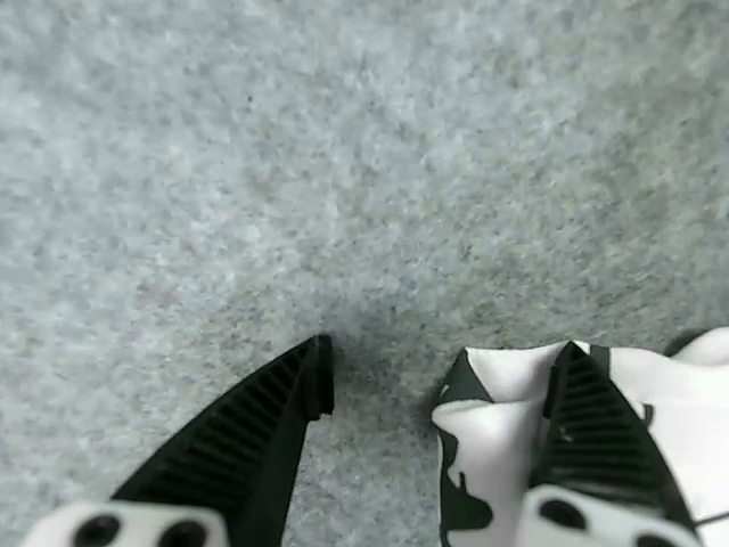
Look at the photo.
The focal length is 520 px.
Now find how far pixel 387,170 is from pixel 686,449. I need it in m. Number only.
0.09
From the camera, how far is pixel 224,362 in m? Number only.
0.12
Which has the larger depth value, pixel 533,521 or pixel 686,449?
pixel 686,449
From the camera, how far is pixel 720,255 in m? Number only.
0.11
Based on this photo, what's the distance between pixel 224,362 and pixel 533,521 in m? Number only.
0.07
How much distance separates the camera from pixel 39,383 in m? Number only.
0.12
